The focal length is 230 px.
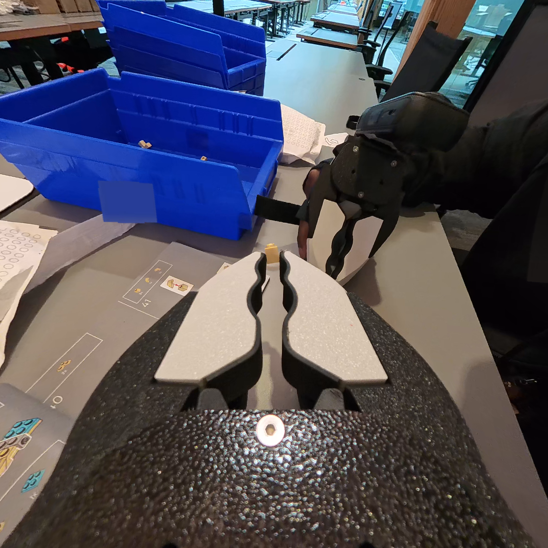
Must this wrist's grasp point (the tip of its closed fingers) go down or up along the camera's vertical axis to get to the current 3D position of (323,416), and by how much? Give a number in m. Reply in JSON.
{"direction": "down", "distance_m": 0.043}

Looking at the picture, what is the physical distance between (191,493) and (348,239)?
0.768 feet

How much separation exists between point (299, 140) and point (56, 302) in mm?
422

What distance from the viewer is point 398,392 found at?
0.198ft

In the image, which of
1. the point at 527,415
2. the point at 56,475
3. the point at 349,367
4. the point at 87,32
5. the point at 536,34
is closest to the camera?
the point at 56,475

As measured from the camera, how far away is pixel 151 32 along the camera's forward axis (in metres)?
0.458

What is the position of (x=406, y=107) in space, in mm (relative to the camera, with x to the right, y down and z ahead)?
(81, -102, 140)

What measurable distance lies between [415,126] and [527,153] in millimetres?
260

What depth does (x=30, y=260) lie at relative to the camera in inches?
8.74

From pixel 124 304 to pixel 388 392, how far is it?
23.6 cm

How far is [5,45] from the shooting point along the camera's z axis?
4.890ft

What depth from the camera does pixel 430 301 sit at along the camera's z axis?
26.5 centimetres

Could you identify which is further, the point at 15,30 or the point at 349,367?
the point at 15,30

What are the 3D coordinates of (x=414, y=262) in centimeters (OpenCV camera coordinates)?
(18.5, -1.5, 30.3)

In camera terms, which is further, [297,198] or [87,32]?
[87,32]

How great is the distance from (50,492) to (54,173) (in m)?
0.335

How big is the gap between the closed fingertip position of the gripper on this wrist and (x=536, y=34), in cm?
86.8

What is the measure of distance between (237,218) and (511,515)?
253mm

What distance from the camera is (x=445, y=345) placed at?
0.762 feet

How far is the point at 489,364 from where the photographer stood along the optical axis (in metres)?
0.224

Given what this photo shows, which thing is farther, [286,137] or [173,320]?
[286,137]

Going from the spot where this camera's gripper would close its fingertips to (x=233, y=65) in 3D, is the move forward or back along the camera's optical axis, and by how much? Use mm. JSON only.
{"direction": "forward", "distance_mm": 472}

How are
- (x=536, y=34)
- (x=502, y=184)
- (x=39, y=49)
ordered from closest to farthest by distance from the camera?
(x=502, y=184) < (x=536, y=34) < (x=39, y=49)

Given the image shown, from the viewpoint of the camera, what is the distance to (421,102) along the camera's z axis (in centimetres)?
13.6

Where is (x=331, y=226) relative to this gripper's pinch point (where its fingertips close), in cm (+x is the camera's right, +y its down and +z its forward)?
(5.8, -3.7, 8.8)

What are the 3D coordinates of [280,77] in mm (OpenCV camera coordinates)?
(32, -945, 1104)

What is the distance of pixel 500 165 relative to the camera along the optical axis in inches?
11.71
